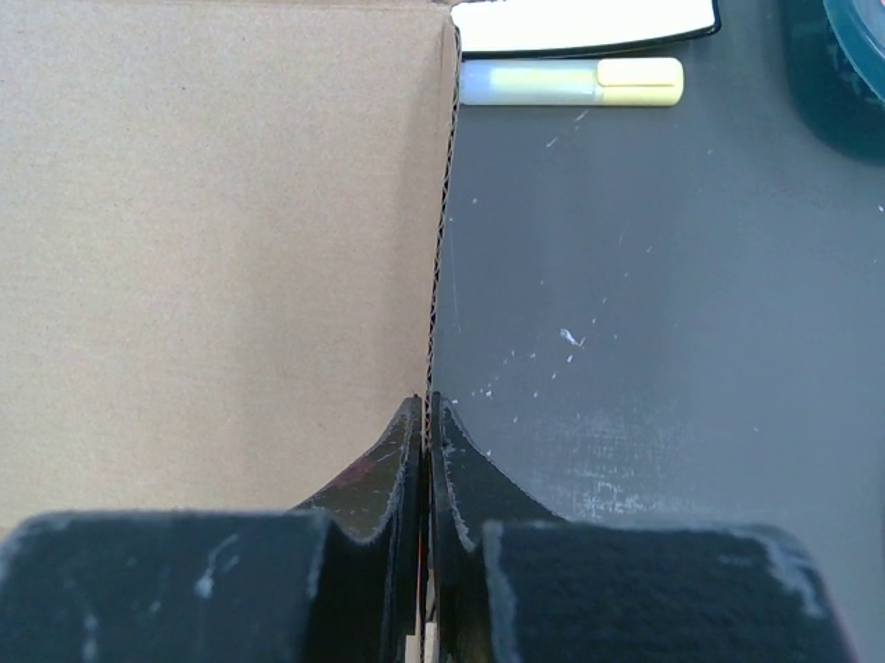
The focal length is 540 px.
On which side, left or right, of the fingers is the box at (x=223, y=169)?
left
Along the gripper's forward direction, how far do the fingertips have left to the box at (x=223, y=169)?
about 14cm
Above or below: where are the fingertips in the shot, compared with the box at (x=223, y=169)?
below
